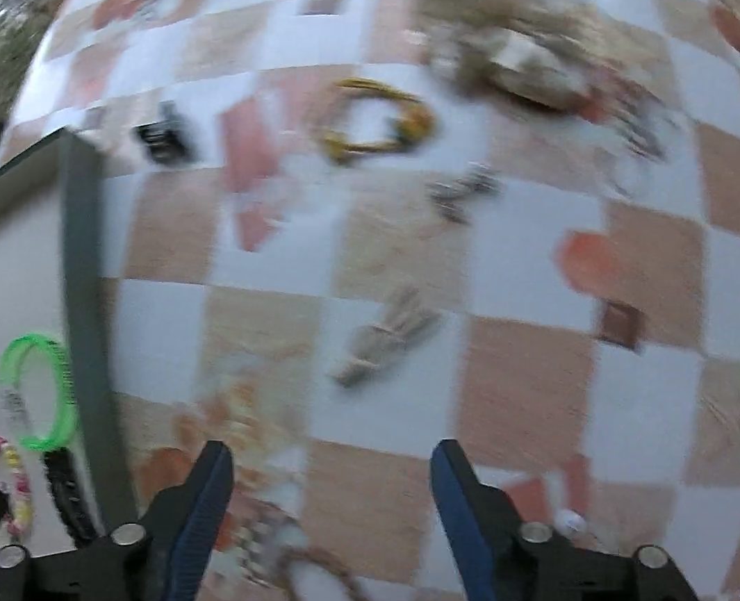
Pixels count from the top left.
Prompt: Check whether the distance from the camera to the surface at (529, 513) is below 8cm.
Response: no

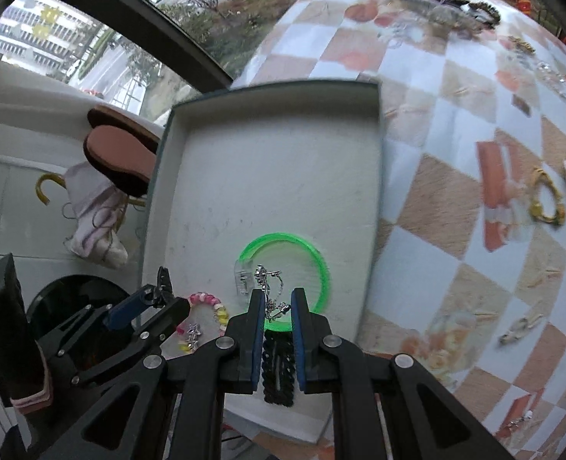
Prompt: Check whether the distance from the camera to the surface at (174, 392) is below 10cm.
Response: yes

